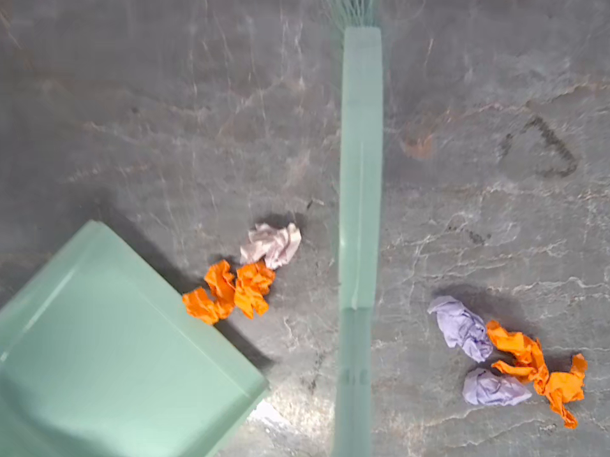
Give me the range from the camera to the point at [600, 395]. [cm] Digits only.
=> 27.0
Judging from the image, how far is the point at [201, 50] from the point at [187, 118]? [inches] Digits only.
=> 1.5
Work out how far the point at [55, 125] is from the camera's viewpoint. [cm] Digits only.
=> 28.7
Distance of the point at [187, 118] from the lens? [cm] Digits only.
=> 27.8
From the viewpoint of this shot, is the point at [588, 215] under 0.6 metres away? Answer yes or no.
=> yes
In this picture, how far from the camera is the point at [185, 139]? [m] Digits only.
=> 0.280
